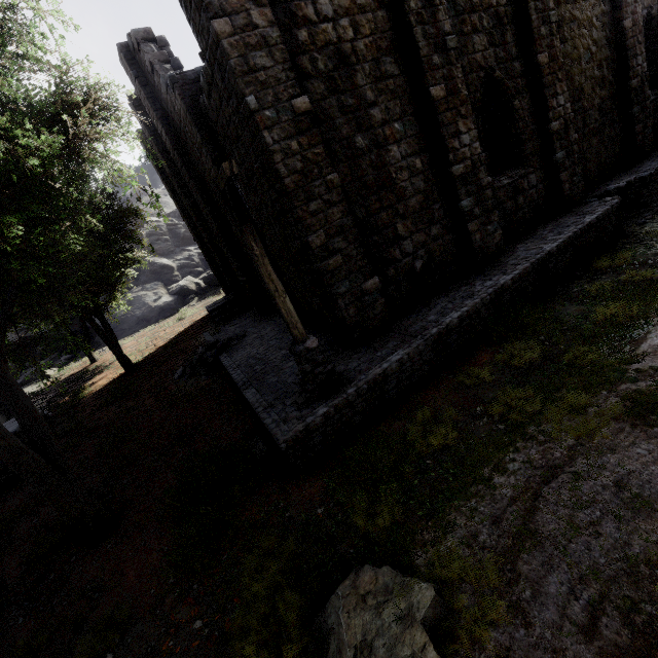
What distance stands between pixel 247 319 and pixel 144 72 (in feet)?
38.3

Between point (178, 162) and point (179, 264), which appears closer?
point (178, 162)

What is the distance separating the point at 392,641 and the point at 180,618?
10.7 ft

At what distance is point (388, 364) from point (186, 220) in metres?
21.9

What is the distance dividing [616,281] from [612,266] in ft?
4.68

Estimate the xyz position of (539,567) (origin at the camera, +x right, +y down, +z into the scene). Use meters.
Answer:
(2.24, 2.53, 3.50)

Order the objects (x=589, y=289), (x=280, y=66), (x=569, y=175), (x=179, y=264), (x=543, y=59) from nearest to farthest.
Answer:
1. (x=280, y=66)
2. (x=589, y=289)
3. (x=543, y=59)
4. (x=569, y=175)
5. (x=179, y=264)

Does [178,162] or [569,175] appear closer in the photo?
[569,175]

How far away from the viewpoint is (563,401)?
521cm

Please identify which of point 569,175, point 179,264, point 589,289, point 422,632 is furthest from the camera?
point 179,264

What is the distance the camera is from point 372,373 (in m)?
7.02

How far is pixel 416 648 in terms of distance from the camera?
121 inches

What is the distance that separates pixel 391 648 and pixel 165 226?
40267mm

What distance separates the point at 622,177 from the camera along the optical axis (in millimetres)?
12469

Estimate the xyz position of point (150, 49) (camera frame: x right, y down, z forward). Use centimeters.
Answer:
(-676, -1058, 1247)

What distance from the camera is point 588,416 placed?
16.0 feet

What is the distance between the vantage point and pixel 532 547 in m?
3.68

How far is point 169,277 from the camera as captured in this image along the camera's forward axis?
33.3 meters

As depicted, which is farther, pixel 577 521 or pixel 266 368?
pixel 266 368

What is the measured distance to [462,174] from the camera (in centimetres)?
920

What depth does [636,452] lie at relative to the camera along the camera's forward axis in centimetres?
416

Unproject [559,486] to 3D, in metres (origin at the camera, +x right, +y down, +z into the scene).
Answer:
(2.90, 1.99, 4.14)

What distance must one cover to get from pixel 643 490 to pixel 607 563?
41.1 inches
